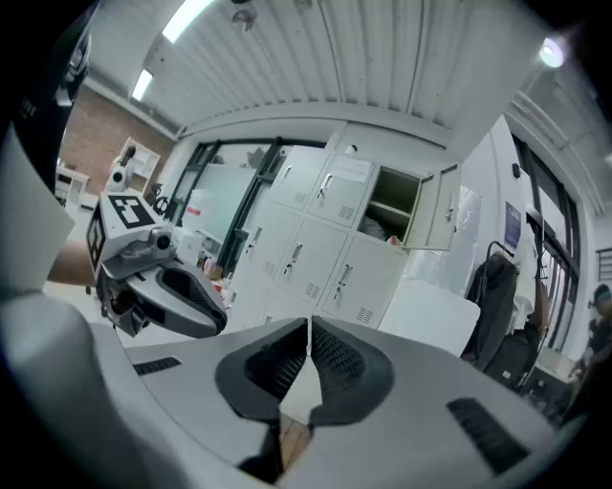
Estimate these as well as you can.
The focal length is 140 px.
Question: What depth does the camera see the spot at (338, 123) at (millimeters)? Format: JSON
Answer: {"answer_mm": 1371}

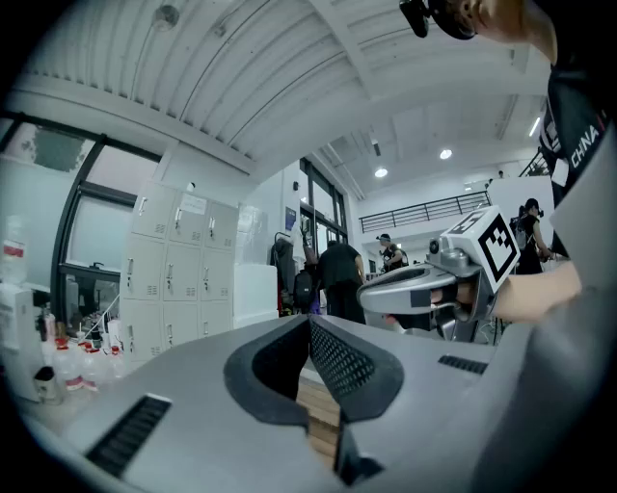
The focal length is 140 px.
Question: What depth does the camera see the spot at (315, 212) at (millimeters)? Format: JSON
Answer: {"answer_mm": 4251}

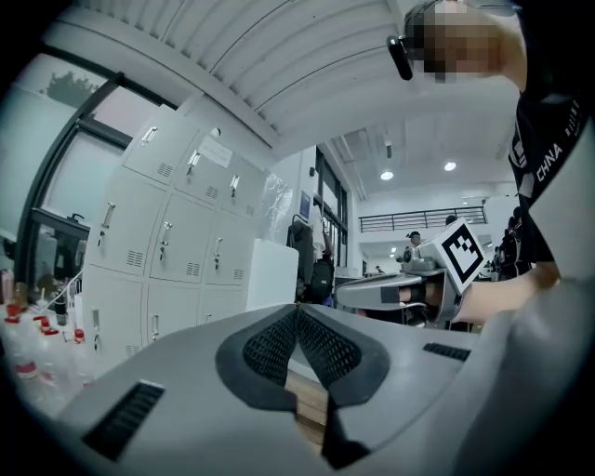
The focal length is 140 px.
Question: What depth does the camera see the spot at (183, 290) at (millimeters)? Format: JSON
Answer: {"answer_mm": 585}

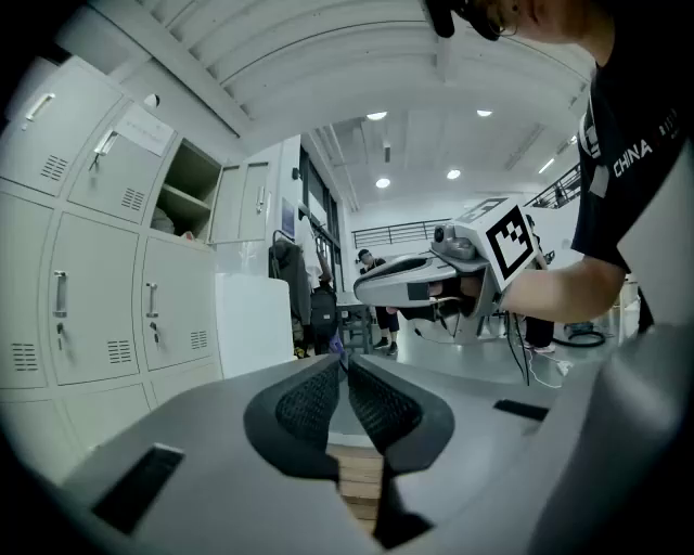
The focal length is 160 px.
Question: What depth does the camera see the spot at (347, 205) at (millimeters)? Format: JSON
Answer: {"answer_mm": 6712}

